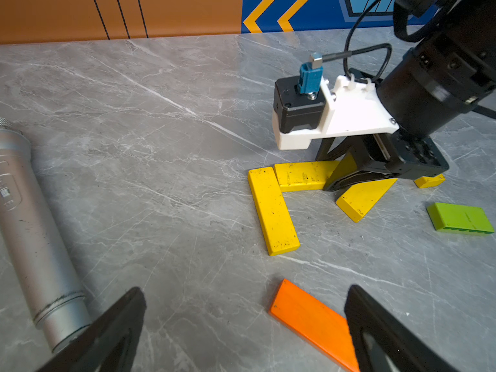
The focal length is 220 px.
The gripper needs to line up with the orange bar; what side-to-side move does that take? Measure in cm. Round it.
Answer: right 5
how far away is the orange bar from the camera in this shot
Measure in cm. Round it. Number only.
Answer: 18
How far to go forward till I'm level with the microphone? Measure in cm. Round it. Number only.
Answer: 8
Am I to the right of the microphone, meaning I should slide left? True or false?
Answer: true
